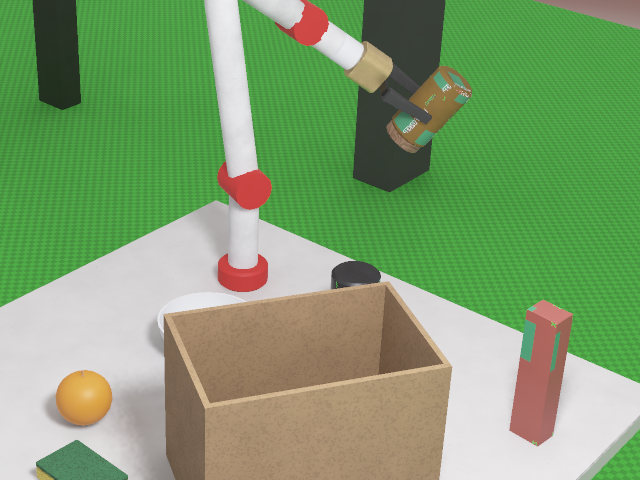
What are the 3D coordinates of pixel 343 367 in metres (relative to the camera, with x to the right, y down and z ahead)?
(0.031, 0.170, 1.697)

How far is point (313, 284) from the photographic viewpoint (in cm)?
207.0

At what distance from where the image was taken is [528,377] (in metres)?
1.696

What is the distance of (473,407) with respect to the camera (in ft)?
5.901

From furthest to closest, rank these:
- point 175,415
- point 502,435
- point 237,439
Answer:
point 502,435, point 175,415, point 237,439

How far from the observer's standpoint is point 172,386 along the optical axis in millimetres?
1574

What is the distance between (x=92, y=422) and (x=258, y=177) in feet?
1.539

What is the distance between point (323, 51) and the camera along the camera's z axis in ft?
6.603

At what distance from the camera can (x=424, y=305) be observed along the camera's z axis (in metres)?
2.029

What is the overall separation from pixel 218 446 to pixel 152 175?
3.058 meters

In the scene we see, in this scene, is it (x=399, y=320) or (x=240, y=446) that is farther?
(x=399, y=320)

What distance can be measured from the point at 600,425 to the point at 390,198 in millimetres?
2615

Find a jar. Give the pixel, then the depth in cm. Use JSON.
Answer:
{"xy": [435, 103], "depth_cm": 205.8}

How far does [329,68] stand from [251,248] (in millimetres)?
3433

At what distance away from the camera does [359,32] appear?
18.927 ft

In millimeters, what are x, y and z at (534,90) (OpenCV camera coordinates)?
(885, -617, 5259)

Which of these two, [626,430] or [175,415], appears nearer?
[175,415]

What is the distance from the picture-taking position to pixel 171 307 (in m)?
1.906
